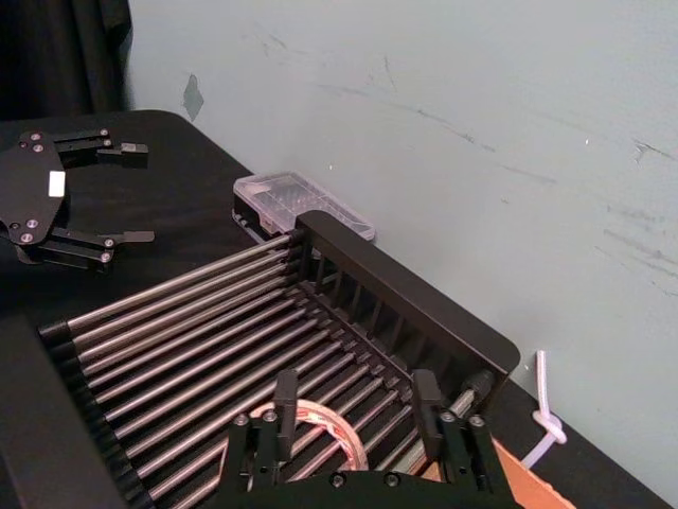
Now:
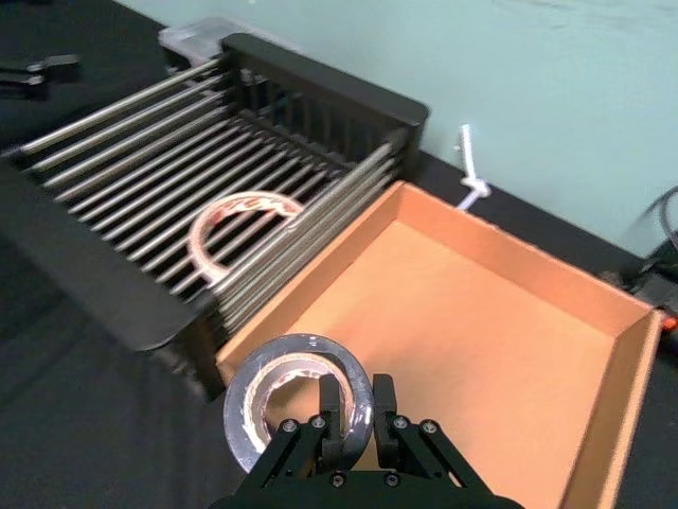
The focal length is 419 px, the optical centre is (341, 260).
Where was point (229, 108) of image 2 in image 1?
[289, 278]
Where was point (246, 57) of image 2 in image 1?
[321, 240]
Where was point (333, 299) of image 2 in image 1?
out of view
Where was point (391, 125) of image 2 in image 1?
[476, 364]
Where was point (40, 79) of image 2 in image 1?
[112, 253]
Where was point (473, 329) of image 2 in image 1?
out of view
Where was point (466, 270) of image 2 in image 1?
out of view
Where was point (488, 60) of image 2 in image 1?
[583, 300]
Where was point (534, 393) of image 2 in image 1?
out of view
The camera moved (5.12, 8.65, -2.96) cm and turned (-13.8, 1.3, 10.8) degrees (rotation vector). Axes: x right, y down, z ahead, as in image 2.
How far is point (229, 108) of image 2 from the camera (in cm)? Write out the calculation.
Match in image 1: (289, 278)
Lens distortion: small
With the camera's turn undone = (289, 278) rotated by (13.8, -1.3, -10.8) degrees = (273, 187)
Disparity in y = 187 − 108 = 79 px
Pixels from centre = 187 − 260 = -73 px
Depth = (focal length × move down − pixels from centre × move ahead) ÷ disparity = (419 × 8.65 − (-73) × (-2.96)) ÷ 79 = (3624.35 − 216.08) ÷ 79 = 3408.27 ÷ 79 = 43.1 cm
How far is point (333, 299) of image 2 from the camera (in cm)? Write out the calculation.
Match in image 1: out of view, so can't triangulate
Depth by eye ≈ 30.6 cm
